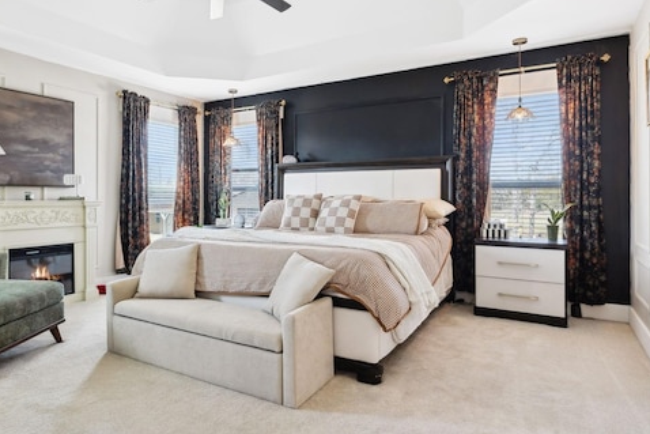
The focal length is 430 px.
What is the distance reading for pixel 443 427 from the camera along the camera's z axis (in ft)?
7.24

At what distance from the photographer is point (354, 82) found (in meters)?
5.51

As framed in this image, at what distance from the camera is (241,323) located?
8.38 ft

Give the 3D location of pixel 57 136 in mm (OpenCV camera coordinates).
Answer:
(-3015, -902, 4674)

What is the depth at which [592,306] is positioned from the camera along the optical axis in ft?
14.1

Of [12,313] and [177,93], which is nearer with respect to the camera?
[12,313]

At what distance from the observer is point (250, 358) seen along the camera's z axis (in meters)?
2.46

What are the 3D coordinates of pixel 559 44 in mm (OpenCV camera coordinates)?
(2307, -1708, 4401)

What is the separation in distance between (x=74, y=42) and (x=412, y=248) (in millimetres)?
3819

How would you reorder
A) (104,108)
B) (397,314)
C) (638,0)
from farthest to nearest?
(104,108) → (638,0) → (397,314)

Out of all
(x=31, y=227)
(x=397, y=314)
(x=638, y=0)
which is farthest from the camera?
(x=31, y=227)

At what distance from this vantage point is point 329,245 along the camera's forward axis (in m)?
3.03

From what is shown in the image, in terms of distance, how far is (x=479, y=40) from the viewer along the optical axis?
13.9 ft

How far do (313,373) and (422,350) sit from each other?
111 centimetres

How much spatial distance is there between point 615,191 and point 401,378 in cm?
296

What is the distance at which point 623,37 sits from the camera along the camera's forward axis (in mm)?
4157

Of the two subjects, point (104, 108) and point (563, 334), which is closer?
point (563, 334)

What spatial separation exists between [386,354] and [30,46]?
14.4 feet

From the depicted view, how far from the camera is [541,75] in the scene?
4.51 m

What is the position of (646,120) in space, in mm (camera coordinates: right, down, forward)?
(2443, -737, 3442)

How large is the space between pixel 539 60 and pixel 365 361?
363 centimetres

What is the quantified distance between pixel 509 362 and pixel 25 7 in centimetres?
498

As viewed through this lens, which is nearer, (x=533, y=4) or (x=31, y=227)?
(x=533, y=4)
